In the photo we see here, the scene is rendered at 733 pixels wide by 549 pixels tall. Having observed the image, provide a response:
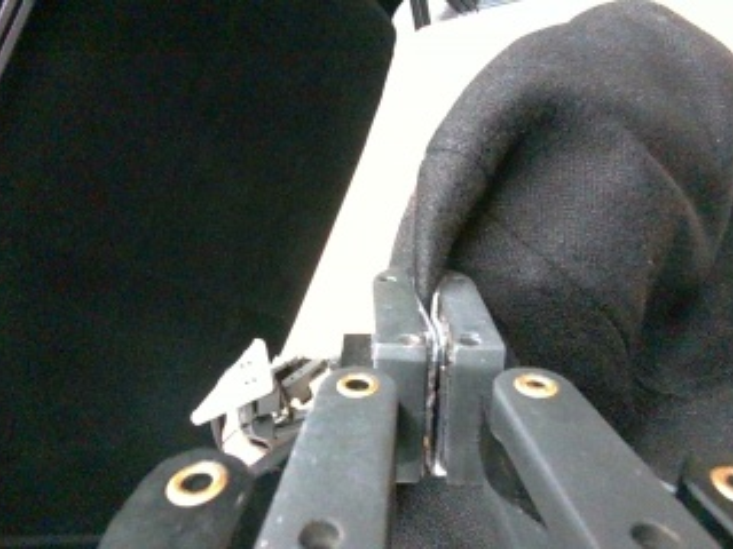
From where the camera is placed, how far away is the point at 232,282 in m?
1.39

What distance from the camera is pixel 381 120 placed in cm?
70.0

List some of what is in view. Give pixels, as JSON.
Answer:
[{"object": "black fabric", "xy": [598, 216]}]

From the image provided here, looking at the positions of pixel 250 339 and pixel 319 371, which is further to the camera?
pixel 250 339

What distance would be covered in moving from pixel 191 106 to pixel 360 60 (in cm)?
52.7

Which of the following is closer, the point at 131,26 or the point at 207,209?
the point at 131,26

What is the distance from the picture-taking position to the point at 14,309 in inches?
42.30

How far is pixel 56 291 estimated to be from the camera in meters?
1.11

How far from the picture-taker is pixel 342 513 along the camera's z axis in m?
0.05

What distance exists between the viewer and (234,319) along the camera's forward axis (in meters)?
1.42

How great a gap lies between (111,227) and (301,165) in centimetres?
52.1

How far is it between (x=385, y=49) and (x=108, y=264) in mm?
985

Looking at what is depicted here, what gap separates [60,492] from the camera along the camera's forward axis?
1.27m

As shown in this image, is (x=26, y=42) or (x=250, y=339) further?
(x=250, y=339)

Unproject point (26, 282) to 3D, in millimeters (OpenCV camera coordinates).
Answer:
(-729, 17, 1073)

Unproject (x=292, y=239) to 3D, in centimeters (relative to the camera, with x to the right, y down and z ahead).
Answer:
(-21.7, -10.4, 146.6)

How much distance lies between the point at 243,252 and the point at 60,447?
0.66 meters

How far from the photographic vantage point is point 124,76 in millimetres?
1075
